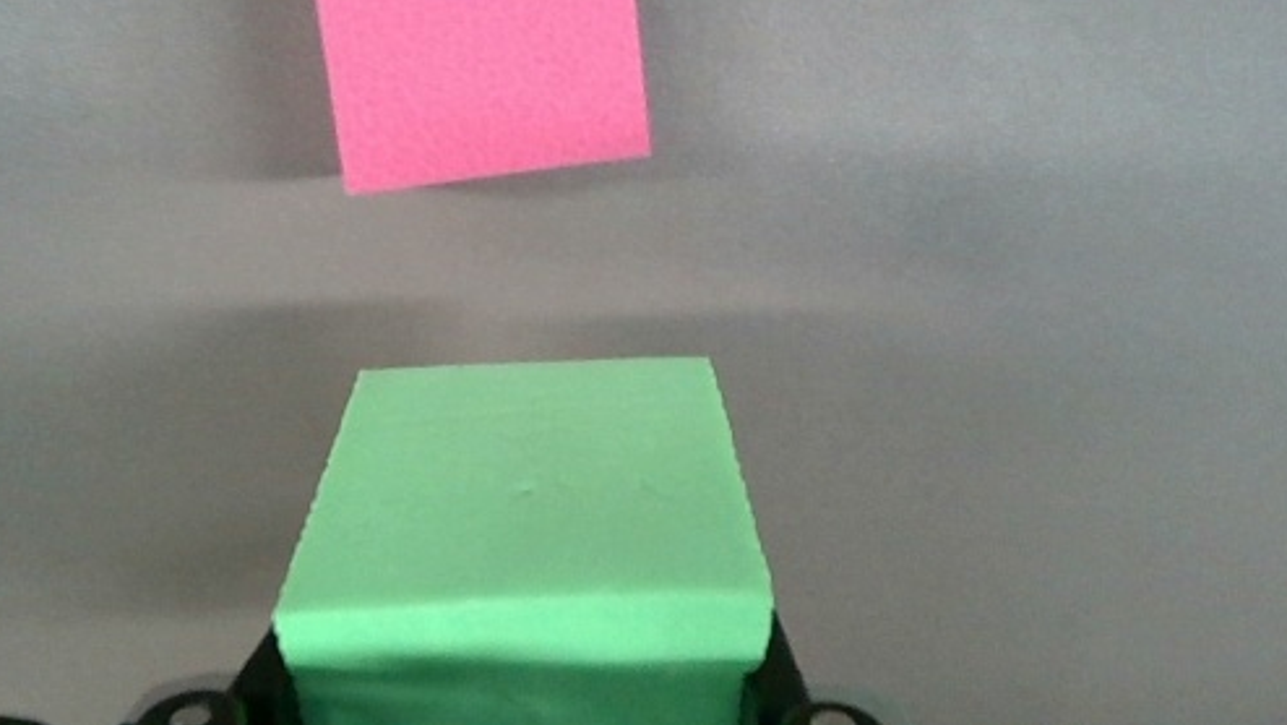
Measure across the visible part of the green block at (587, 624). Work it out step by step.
Physical span ≈ 5.9 cm
Edge pixels: (274, 624), (769, 624)
Span in the image = 769 - 274 = 495 px
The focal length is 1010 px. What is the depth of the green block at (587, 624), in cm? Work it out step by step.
Depth = focal length · physical span / span in the image = 1010 · 5.9 / 495 = 12.0 cm
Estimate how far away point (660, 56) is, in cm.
25.8
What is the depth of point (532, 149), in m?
0.195
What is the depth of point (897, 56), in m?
0.272
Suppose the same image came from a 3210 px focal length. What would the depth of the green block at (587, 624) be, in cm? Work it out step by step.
Depth = focal length · physical span / span in the image = 3210 · 5.9 / 495 = 38.3 cm
